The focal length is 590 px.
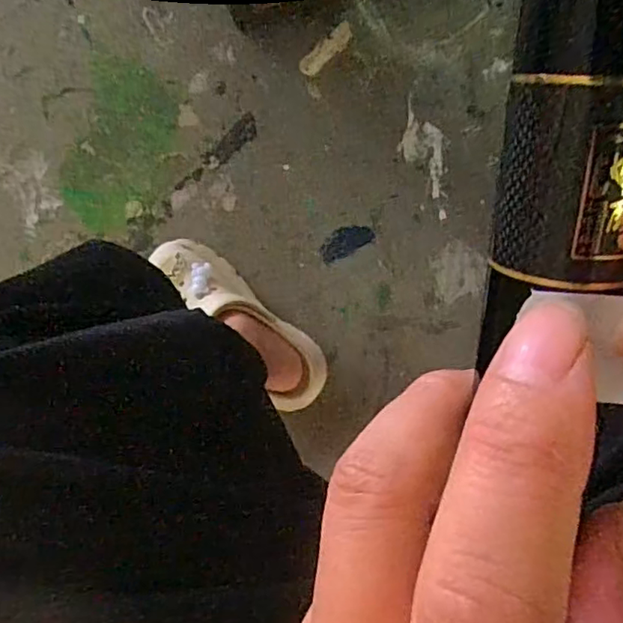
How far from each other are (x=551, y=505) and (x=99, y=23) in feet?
2.877

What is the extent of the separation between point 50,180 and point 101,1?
0.246 meters

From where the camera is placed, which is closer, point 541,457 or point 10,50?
point 541,457

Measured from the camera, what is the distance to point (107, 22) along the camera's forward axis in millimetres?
782

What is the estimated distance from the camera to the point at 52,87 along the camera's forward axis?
79.5 cm

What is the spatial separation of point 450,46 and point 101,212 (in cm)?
49.5

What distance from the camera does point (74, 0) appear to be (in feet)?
2.590

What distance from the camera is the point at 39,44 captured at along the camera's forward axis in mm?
794

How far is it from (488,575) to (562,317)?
0.127 feet

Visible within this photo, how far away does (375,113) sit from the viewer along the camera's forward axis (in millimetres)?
747

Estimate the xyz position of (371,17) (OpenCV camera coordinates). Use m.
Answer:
(0.076, -0.376, 0.755)

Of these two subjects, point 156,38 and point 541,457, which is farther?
point 156,38

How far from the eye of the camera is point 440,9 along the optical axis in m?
0.744

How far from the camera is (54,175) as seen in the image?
2.588ft

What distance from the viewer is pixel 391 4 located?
2.468 feet

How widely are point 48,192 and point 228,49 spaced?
30.4cm

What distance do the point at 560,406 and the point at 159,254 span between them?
0.667 m

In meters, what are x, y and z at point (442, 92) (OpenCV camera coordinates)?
(0.164, -0.274, 0.739)

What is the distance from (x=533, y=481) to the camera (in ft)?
0.251

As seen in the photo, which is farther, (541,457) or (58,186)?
(58,186)

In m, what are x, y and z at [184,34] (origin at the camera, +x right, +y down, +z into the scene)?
(-0.163, -0.356, 0.759)
